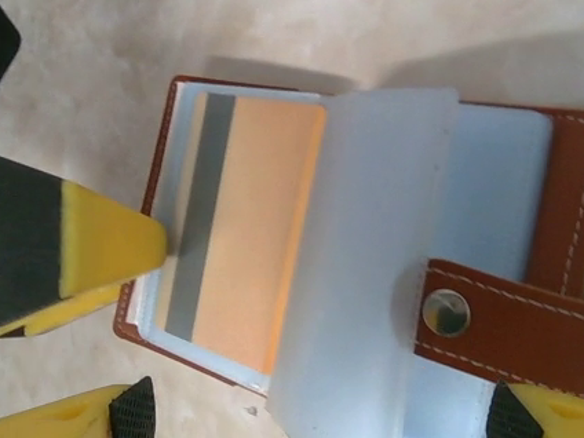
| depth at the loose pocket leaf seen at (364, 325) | 4.9 in |
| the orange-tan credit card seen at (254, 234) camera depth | 6.9 in |
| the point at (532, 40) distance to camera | 5.2 in |
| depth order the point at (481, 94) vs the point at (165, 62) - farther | The point at (165, 62) |
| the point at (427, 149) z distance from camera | 4.5 in |
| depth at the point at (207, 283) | 7.3 in |
